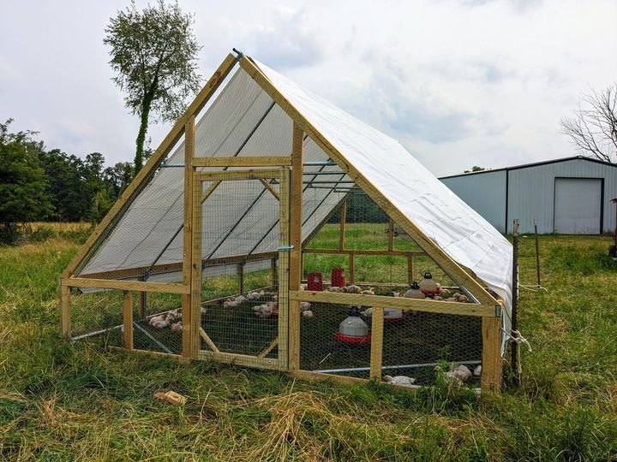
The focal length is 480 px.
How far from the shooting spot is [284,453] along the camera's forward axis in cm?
271

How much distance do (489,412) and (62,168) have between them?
3824 cm

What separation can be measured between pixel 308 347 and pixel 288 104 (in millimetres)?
2385

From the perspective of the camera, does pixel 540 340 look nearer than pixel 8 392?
No

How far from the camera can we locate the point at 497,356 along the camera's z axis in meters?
3.33

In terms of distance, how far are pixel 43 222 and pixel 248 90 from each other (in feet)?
63.1

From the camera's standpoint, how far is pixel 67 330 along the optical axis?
4676 millimetres

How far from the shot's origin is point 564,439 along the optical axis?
2676 mm

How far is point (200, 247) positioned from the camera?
4.19 m

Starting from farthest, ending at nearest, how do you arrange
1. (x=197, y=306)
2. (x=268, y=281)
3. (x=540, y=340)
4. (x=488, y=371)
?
1. (x=268, y=281)
2. (x=540, y=340)
3. (x=197, y=306)
4. (x=488, y=371)

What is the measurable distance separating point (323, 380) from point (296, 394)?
474mm

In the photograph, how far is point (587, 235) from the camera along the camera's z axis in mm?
18828

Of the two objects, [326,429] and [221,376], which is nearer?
[326,429]

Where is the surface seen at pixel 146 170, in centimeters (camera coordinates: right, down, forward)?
(-145, -54, 431)

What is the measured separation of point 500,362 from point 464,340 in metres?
2.02

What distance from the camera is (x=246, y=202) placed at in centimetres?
562

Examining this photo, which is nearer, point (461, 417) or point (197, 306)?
point (461, 417)

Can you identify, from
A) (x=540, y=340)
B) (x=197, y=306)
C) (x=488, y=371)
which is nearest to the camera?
(x=488, y=371)

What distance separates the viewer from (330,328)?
5.58m

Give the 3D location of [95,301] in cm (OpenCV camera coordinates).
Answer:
(-287, 95, 650)

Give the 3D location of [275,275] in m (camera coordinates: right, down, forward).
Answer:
(-0.51, 0.69, 7.40)

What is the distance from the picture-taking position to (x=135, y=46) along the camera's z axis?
18.6 metres

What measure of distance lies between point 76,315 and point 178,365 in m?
2.06
